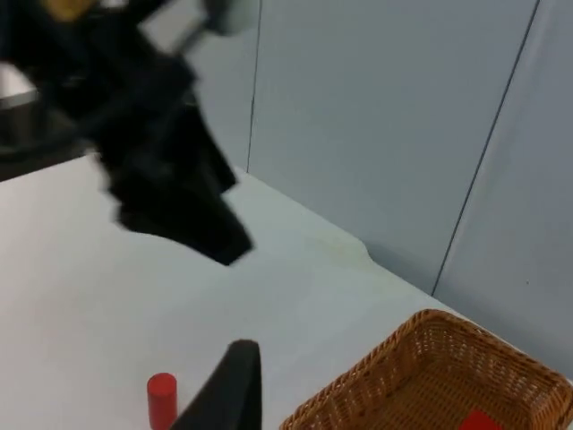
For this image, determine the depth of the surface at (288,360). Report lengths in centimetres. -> 65.7 cm
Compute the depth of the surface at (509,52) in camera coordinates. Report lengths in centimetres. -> 61.7 cm
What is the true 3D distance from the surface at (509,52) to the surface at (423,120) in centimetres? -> 13.6 cm
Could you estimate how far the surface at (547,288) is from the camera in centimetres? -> 69.3 cm
